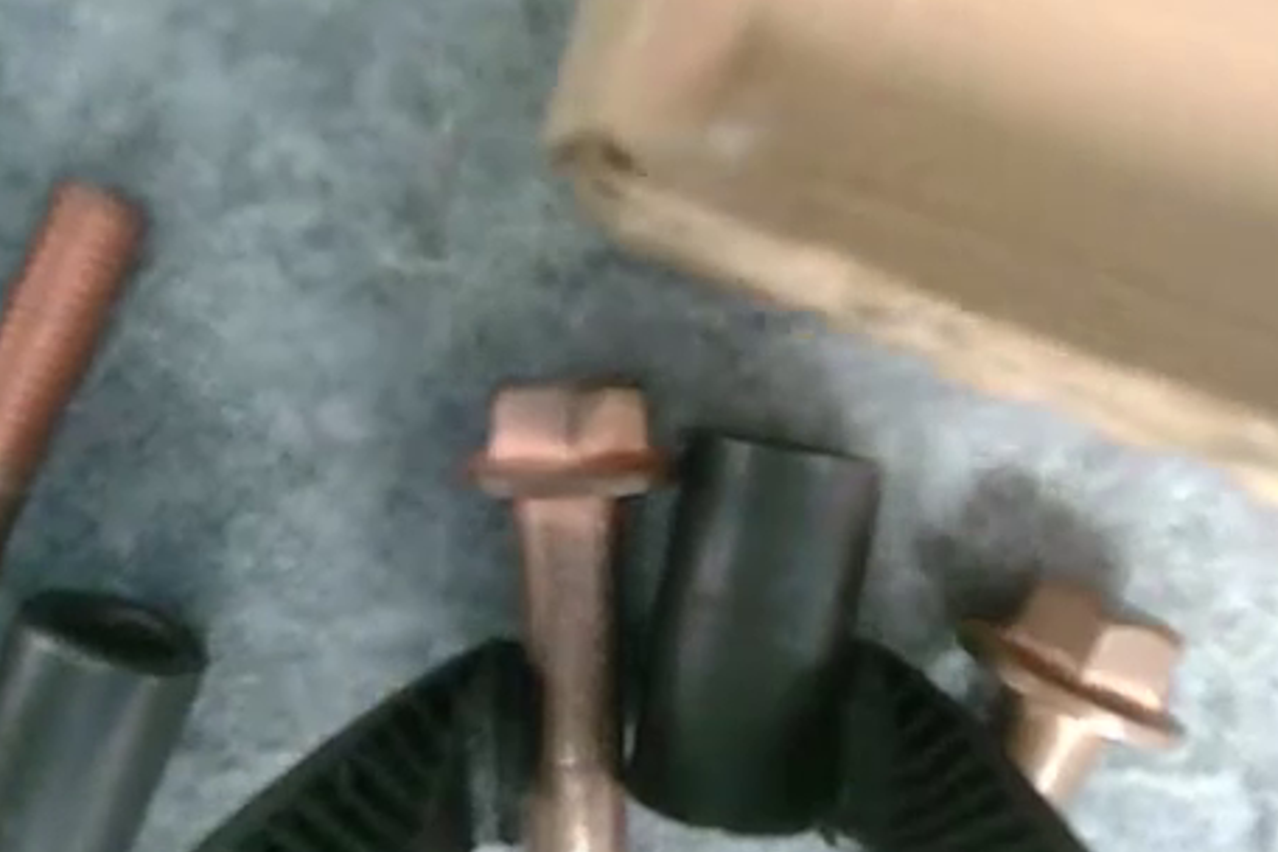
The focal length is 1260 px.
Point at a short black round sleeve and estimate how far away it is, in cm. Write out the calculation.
Pixel: (749, 617)
Edges: (717, 827), (779, 440)
Span in the image = √((779 − 717)² + (827 − 440)²) = 392 px
True span ≈ 3.5 cm
Distance from the camera = focal length × true span / span in the image = 1260 × 3.5 / 392 = 11.2 cm
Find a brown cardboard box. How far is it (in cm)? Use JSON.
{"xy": [1108, 85], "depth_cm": 11.7}
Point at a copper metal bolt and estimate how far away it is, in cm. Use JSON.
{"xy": [561, 730], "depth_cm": 11.7}
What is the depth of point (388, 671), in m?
0.125
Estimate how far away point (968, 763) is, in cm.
10.3
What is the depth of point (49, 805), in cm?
11.3
